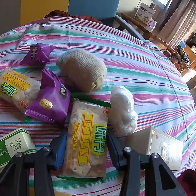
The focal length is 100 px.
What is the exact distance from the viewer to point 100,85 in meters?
0.136

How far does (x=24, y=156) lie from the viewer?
0.180ft

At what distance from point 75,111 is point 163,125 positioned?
0.613ft

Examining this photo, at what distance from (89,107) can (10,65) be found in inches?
7.09

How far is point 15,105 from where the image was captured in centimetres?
9.4

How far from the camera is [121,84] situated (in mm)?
185

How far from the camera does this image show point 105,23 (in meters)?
0.631

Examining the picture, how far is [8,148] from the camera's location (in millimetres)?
57

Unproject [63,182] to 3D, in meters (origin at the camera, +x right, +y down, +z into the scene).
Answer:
(-0.040, 0.104, 0.080)

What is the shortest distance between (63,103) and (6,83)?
3.73 inches

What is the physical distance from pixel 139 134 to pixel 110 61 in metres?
0.164

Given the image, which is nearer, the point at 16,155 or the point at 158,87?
the point at 16,155

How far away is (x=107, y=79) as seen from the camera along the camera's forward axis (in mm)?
179

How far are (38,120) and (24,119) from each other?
2.2 cm

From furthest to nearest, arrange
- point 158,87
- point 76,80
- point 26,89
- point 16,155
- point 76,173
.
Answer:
point 158,87
point 76,80
point 26,89
point 76,173
point 16,155

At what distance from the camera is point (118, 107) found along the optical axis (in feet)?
0.380

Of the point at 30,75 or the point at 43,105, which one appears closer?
the point at 43,105

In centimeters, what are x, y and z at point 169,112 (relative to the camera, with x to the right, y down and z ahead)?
(18.6, 3.2, 20.1)

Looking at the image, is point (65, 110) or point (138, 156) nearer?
point (138, 156)

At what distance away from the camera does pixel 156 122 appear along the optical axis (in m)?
0.170

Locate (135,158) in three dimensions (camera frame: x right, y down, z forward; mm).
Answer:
(32, 48, 64)

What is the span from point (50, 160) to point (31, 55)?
0.158 m

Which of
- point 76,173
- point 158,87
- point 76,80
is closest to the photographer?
point 76,173
